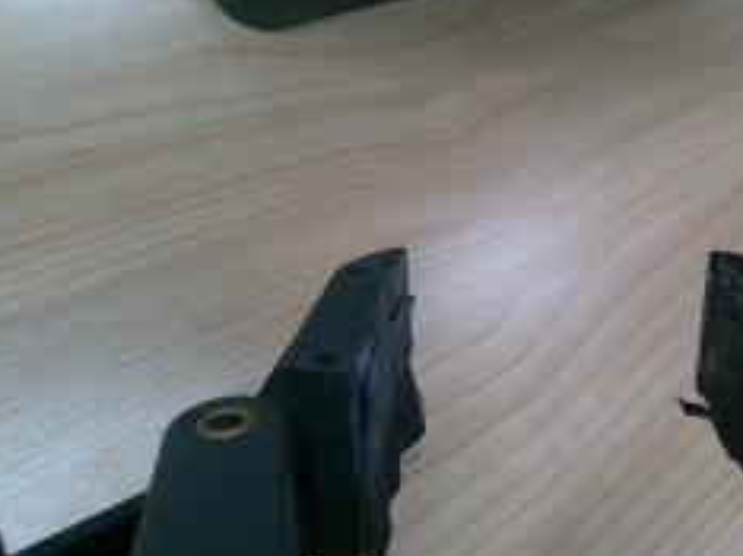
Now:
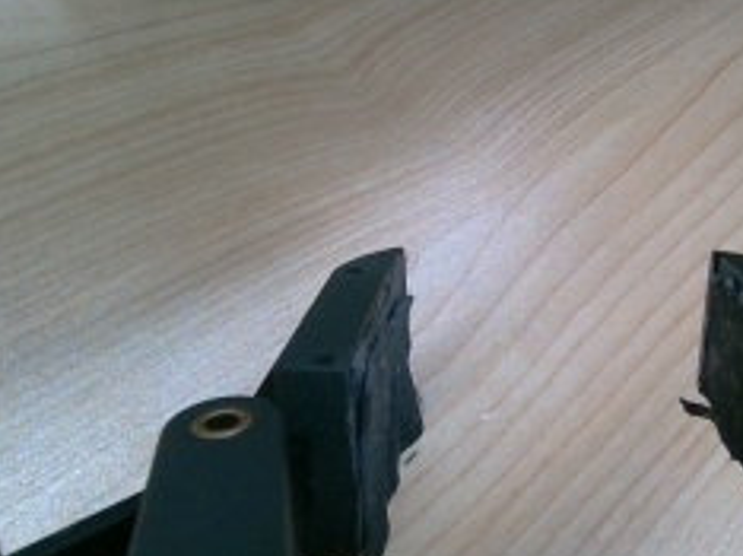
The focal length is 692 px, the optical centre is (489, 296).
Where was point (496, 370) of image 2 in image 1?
[575, 405]
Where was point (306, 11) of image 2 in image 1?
[430, 87]
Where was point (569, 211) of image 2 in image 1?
[638, 276]
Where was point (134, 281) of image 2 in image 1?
[287, 298]
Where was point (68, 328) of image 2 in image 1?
[234, 332]
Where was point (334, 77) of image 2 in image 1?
[451, 145]
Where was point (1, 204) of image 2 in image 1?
[186, 224]
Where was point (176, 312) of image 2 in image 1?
hidden
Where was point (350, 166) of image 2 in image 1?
[462, 220]
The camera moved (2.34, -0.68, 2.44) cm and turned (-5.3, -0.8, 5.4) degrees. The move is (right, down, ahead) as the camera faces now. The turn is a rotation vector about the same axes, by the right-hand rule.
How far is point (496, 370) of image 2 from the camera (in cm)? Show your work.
Same point in image 1: (575, 405)
Lens distortion: small
With the camera's turn undone = (575, 405) rotated by (5.3, 0.8, -5.4) degrees = (591, 331)
Disparity in x = 591 − 496 = 95 px
Pixels from centre = 591 − 489 = 102 px
Depth = (focal length × move right − pixels from centre × move ahead) ÷ disparity = (692 × 2.34 − 102 × 2.44) ÷ 95 = (1619.28 − 248.88) ÷ 95 = 1370.4 ÷ 95 = 14.4 cm
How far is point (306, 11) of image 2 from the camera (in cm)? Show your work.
Same point in image 1: (430, 87)
Lens distortion: small
With the camera's turn undone = (430, 87) rotated by (5.3, 0.8, -5.4) degrees = (415, 22)
Disparity in x = 415 − 306 = 109 px
Pixels from centre = 415 − 489 = -74 px
Depth = (focal length × move right − pixels from centre × move ahead) ÷ disparity = (692 × 2.34 − (-74) × 2.44) ÷ 109 = (1619.28 − (-180.56)) ÷ 109 = 1799.84 ÷ 109 = 16.5 cm
